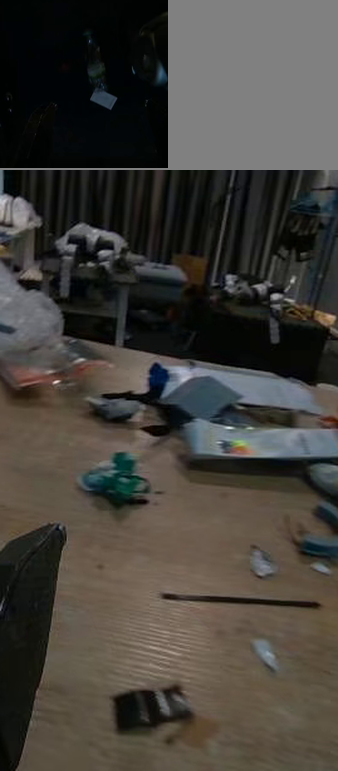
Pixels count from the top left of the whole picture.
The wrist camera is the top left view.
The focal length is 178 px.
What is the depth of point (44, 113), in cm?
9.0
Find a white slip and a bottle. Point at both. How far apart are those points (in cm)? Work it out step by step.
White slip: at (103, 99), depth ~ 60.3 cm
Bottle: at (96, 68), depth ~ 57.2 cm
Difference in the image plane ~ 10.4 cm
Depth difference = 60.3 - 57.2 = 3.1 cm
Total distance = sqrt(difference in the image plane**2 + depth difference**2) = sqrt(10.4**2 + 3.1**2) = 10.9 cm
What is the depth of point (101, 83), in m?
0.59
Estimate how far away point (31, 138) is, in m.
0.07
